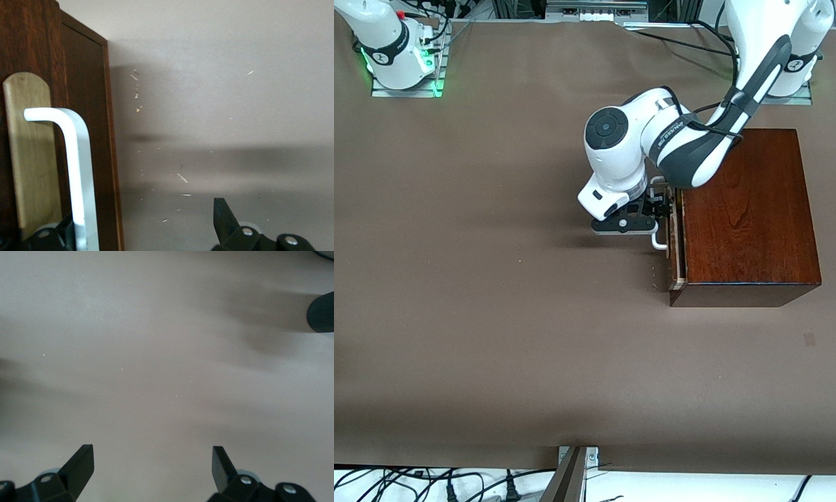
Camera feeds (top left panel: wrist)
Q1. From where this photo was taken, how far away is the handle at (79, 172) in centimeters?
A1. 10.9 cm

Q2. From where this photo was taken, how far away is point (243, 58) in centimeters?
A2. 22.8 cm

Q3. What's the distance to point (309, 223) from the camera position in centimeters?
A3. 23.1 cm

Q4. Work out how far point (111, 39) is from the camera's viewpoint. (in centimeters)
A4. 25.9 cm

